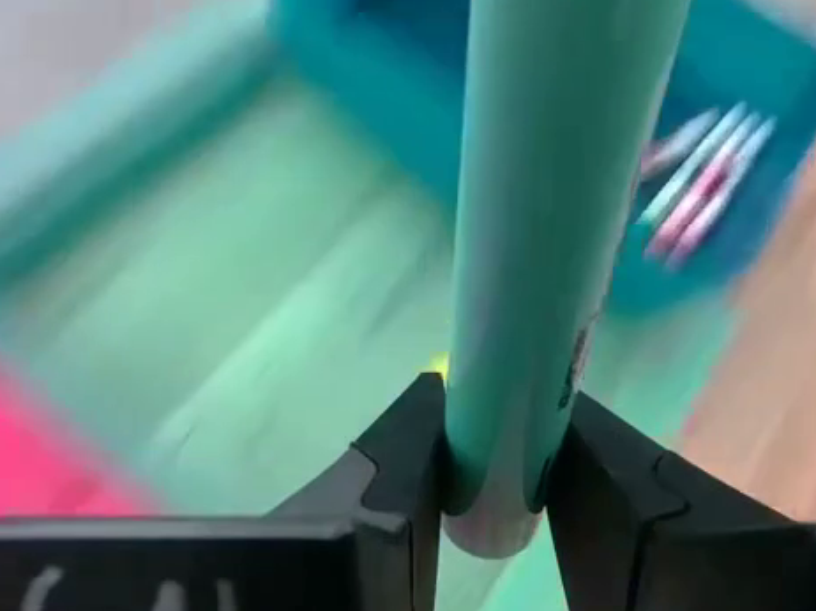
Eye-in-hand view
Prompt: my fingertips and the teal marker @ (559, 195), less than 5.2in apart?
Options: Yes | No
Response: Yes

